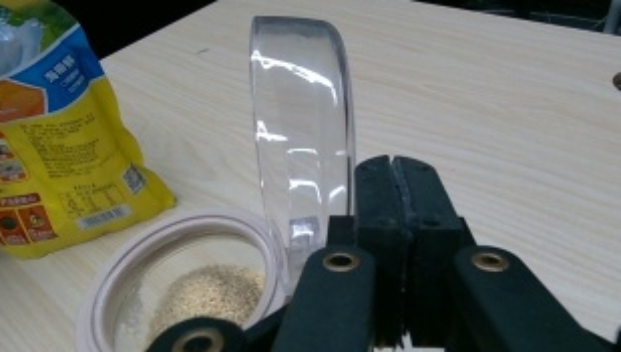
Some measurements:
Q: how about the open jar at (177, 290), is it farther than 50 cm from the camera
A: no
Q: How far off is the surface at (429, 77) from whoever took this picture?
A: 40.9 cm
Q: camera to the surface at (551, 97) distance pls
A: 35.7 cm
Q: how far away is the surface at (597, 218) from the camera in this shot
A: 26.3 cm
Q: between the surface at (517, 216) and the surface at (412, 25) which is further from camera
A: the surface at (412, 25)
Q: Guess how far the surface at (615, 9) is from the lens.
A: 134.8 cm
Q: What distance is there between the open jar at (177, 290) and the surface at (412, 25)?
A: 41.5 cm
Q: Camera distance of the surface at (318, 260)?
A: 7.3 cm
